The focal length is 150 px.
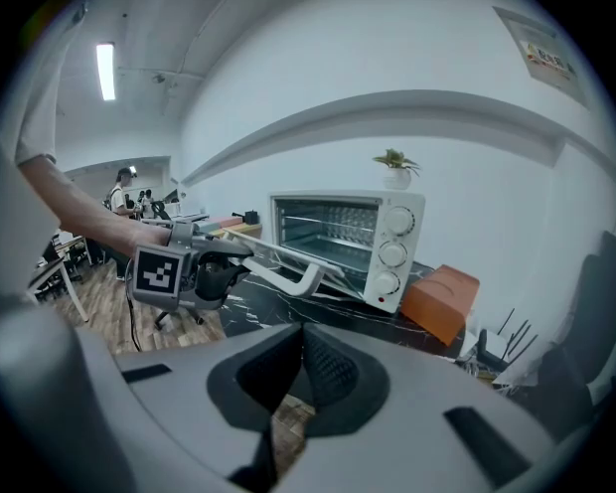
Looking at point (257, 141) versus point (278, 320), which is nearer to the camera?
point (278, 320)

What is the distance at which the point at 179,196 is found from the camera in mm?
2948

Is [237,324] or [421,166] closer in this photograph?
[237,324]

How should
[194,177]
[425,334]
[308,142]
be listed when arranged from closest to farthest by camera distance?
[425,334]
[308,142]
[194,177]

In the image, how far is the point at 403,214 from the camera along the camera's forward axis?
0.739 ft

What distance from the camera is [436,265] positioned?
0.63m

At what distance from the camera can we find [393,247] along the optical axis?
9.85 inches

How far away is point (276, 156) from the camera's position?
1068 millimetres

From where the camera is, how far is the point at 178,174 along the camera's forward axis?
8.662ft

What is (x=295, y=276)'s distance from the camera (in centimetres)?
48.1

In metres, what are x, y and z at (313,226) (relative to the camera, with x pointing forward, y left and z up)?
(0.626, -0.023, 0.086)

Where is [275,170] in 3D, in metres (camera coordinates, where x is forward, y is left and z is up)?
(1.110, 0.257, 0.609)

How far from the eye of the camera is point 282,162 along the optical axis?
3.443ft

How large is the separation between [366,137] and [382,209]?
0.70 m

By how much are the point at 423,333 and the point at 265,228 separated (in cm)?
131.9

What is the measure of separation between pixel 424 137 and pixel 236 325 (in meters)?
1.02

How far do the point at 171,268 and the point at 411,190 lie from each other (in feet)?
2.89

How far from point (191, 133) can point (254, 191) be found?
213.5 centimetres

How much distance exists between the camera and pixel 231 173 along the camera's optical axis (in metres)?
1.50

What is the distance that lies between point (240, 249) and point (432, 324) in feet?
1.34

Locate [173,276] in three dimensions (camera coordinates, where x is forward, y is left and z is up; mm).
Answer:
(131, 150, -33)

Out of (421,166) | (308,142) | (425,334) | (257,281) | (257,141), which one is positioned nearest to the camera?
(425,334)

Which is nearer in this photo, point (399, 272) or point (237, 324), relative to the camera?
point (399, 272)
